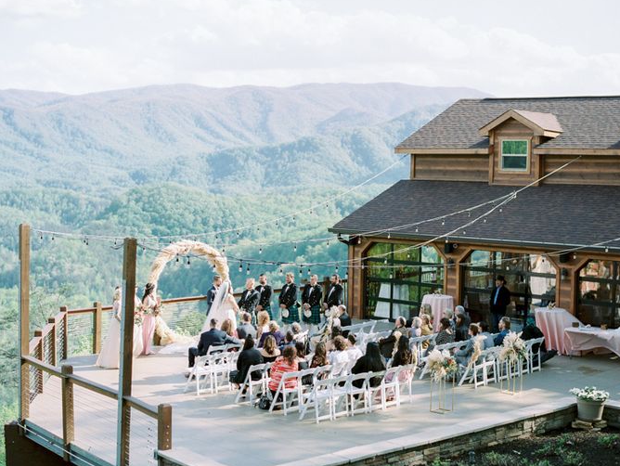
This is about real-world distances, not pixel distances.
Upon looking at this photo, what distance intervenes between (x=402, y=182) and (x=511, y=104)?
391 cm

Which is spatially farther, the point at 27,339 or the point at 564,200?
the point at 564,200

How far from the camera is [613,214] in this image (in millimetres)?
19841

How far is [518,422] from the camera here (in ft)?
41.5

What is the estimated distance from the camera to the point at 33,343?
52.7 ft

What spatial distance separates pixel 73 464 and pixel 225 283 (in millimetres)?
6767

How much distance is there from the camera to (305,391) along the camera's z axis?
46.8 feet

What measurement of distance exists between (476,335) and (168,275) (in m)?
55.6

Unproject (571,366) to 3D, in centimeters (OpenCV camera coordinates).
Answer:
(509, 259, 1769)

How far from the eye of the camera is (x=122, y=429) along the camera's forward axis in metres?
12.1

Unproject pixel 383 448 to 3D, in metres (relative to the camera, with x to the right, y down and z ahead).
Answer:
(0.90, 2.65, 11.13)

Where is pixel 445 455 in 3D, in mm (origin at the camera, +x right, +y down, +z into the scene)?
(1740, 2864, 11703)

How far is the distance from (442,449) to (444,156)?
14013mm

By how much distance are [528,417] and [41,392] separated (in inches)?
331

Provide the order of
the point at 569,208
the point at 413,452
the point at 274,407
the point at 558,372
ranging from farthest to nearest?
1. the point at 569,208
2. the point at 558,372
3. the point at 274,407
4. the point at 413,452

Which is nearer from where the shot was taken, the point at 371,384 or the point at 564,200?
the point at 371,384

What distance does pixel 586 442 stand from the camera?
1211 centimetres

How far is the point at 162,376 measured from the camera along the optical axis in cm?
1678

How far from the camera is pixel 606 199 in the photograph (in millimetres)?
20749

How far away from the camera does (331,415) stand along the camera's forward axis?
538 inches

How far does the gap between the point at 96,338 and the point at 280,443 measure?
8.10 m

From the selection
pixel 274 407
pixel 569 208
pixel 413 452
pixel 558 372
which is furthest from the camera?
pixel 569 208

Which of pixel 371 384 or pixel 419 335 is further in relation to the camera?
pixel 419 335
